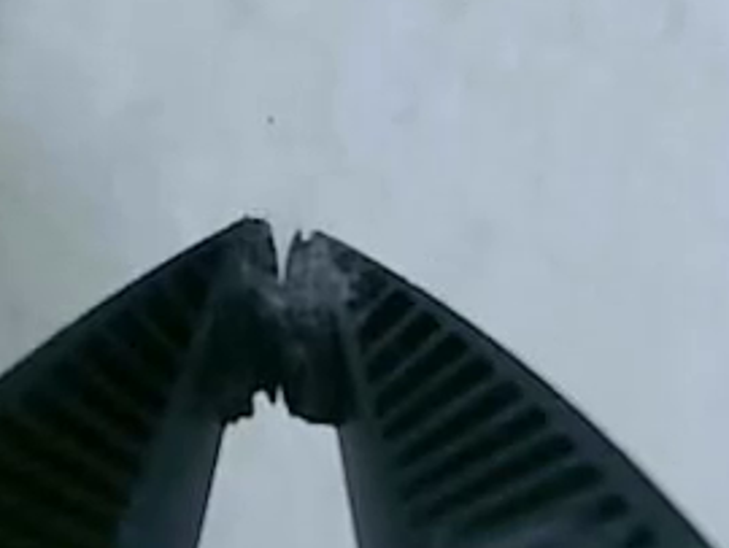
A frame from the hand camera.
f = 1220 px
Input: I'd like the distance from the camera to the point at [12, 22].
Output: 15.6 cm.
Input: What's the camera depth reading for the point at [87, 184]?
Output: 15.6 cm.
Input: What's the z-distance of the point at [217, 117] from the camera?
Output: 16.2 cm.
